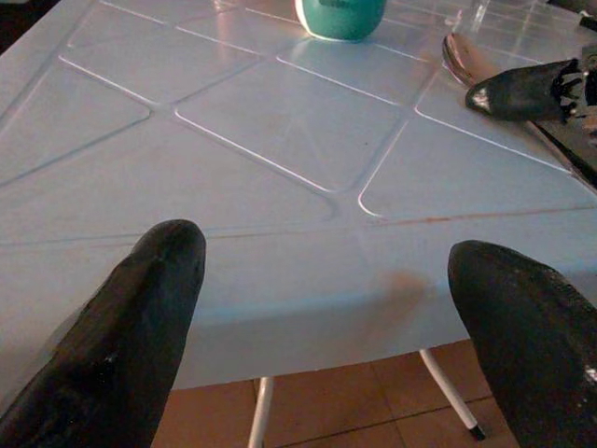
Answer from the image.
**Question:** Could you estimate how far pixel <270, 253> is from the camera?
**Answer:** 12 centimeters

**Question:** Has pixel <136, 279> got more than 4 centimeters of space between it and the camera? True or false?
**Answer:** true

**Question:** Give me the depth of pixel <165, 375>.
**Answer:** 8 centimeters

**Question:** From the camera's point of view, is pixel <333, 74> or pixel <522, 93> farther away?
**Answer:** pixel <333, 74>

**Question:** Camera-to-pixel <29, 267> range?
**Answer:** 11 centimeters

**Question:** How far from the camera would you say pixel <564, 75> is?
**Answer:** 17 centimeters

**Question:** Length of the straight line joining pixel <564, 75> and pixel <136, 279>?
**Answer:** 20 centimeters

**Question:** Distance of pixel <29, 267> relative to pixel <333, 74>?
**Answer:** 21 centimeters

